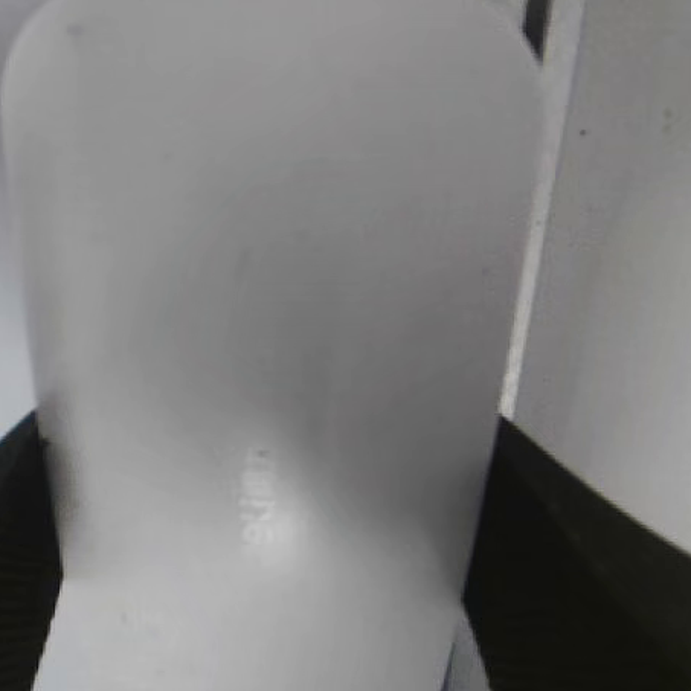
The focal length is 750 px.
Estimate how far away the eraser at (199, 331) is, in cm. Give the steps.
True span: about 6.5 cm
Endpoints: (32, 331), (508, 331)
Span in the image = 508 - 32 = 476 px
Distance from the camera = focal length * true span / span in the image = 750 * 6.5 / 476 = 10.2 cm
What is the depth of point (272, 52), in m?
0.087
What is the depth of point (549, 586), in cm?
8.1
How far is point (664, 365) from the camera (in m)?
0.147
